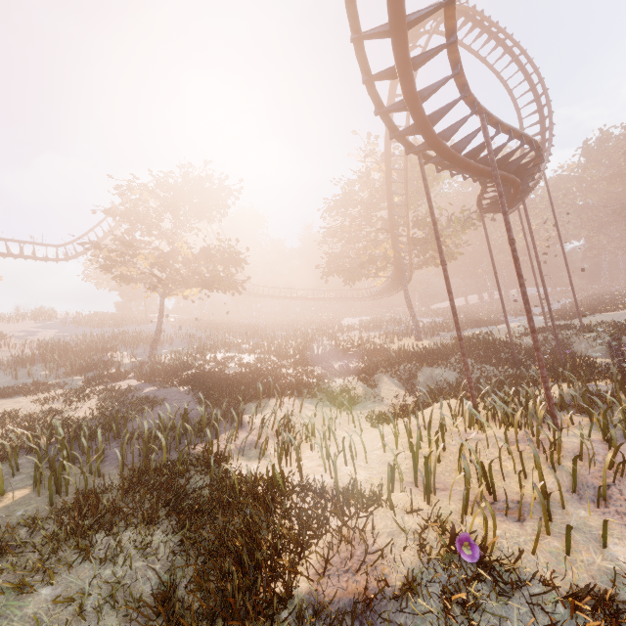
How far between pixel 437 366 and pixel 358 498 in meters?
13.4

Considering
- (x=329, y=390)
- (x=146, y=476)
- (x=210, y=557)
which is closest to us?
(x=210, y=557)

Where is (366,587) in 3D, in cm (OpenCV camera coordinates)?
(72, 370, 422)

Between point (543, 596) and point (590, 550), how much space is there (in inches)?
47.8

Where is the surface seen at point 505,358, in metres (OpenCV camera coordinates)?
(11.50, 2.72, 18.73)

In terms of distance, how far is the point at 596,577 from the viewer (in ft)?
14.5

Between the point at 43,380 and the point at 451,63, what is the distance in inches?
1031

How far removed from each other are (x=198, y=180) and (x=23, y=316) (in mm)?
39894

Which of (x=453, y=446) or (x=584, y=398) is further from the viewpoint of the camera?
(x=584, y=398)

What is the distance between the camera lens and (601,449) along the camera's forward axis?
24.4ft

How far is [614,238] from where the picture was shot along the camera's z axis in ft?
245

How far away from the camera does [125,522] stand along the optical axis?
6086 millimetres

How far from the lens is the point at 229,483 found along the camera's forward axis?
26.1 feet

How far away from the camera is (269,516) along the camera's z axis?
6586mm

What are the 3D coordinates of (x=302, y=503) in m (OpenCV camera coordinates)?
(-0.21, 3.87, 6.37)

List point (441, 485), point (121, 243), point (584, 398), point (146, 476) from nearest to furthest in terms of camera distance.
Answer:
point (441, 485)
point (146, 476)
point (584, 398)
point (121, 243)

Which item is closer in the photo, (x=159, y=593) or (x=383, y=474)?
(x=159, y=593)

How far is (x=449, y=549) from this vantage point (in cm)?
465

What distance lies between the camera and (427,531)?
506cm

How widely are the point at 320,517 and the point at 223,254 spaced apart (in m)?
22.7

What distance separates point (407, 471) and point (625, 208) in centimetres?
7013

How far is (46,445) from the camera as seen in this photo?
10594mm

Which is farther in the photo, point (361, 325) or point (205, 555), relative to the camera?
point (361, 325)
